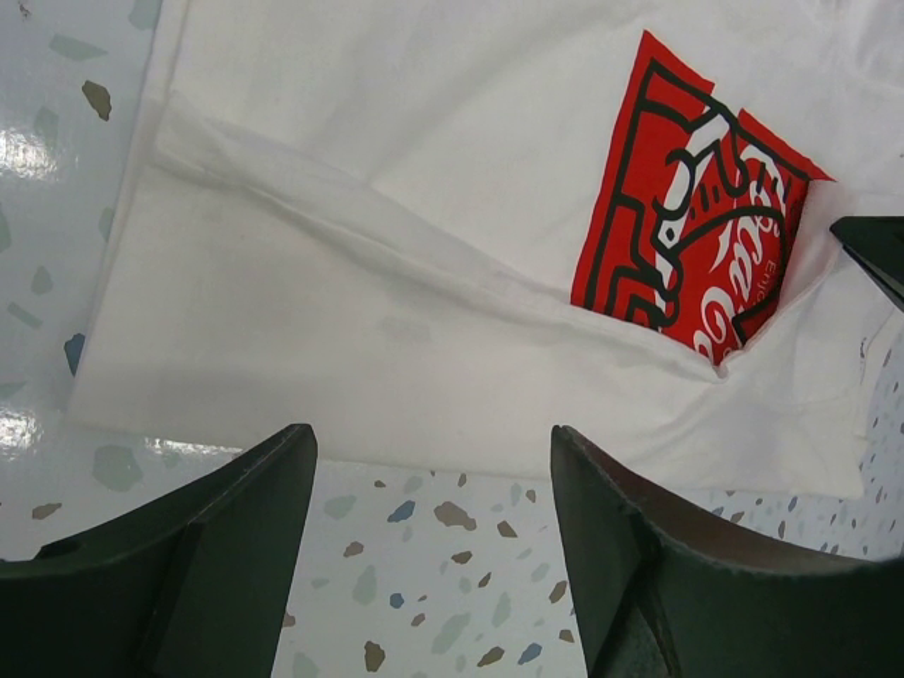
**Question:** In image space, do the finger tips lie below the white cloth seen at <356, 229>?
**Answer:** yes

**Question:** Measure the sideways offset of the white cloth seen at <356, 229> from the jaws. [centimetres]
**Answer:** left: 3.7 centimetres

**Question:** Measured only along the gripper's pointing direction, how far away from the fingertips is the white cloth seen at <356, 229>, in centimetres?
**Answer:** 11.7 centimetres

